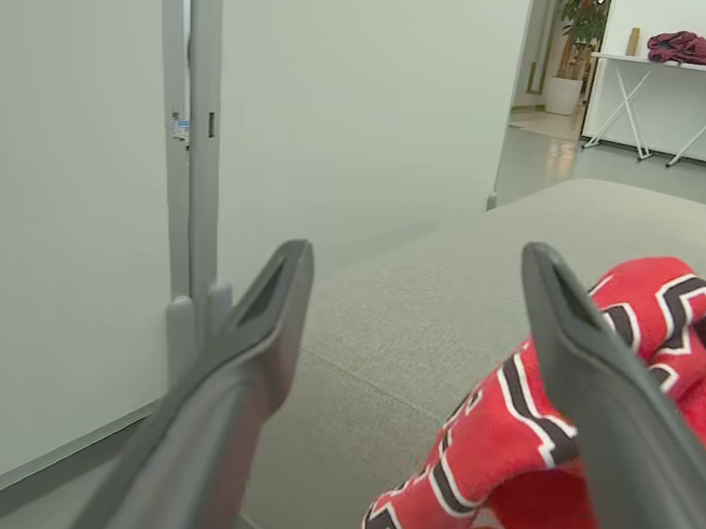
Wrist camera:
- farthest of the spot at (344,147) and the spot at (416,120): The spot at (416,120).
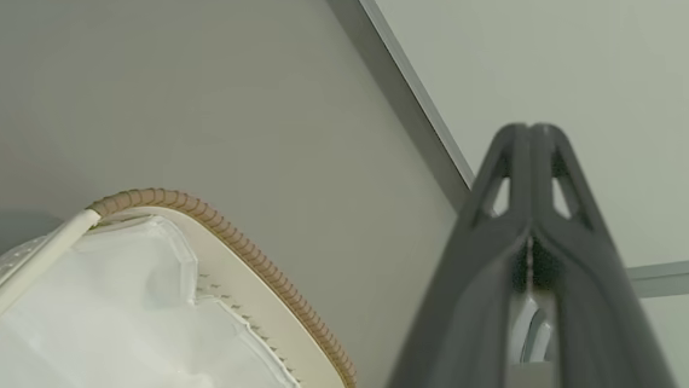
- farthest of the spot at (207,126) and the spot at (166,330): The spot at (207,126).
